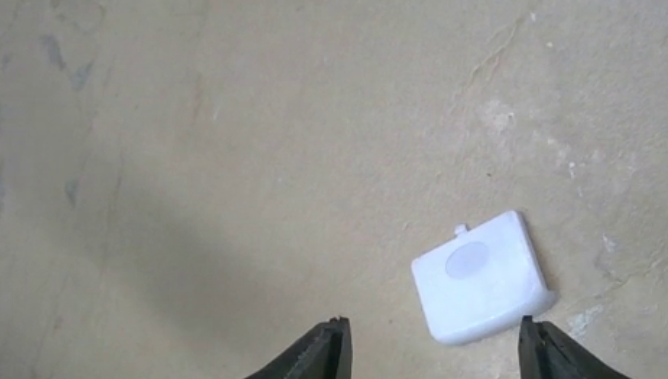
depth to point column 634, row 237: 18.0 centimetres
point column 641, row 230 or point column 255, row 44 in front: point column 641, row 230
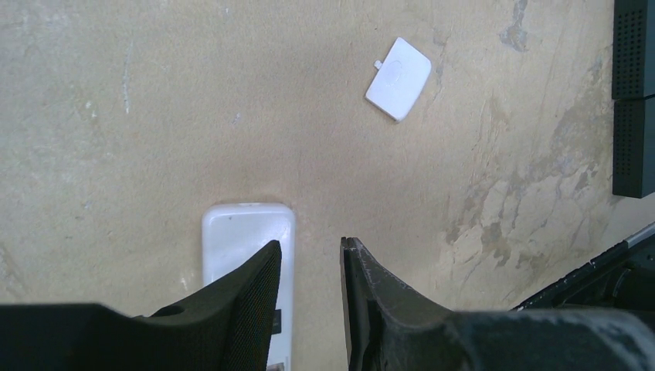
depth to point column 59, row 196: 16.8 centimetres
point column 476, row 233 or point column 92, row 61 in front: point column 92, row 61
